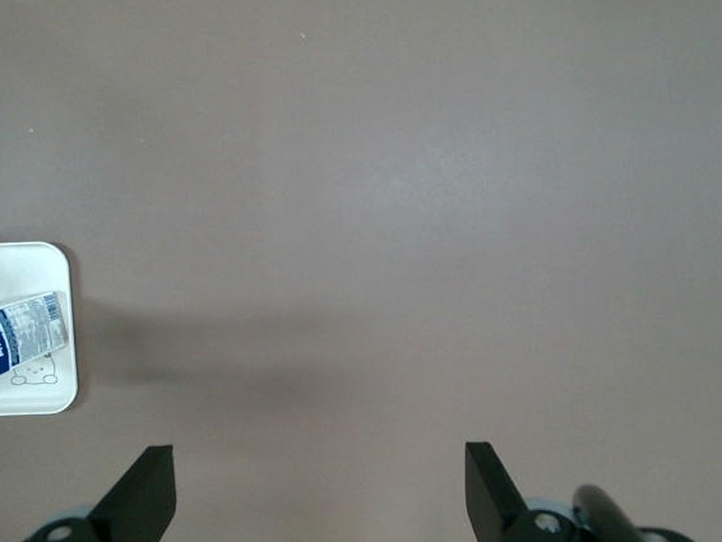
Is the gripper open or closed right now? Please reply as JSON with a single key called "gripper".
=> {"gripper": "open"}
Can you tell me whether the point at 320,381 or the point at 5,311 is closer to the camera?
=> point at 5,311
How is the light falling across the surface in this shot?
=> The light is soft and fairly dim, with a faint glare on the surface and blurry shadows.
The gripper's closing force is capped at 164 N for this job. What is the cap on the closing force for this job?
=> The closing force is capped at 164 N.
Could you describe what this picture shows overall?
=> A mostly bare, smooth grey-brown surface fills the view. At the left edge, a white tray with rounded corners and a small cartoon drawing holds a white and blue printed package, partly cut off by the frame. Two dark gripper fingers reach in from the bottom.
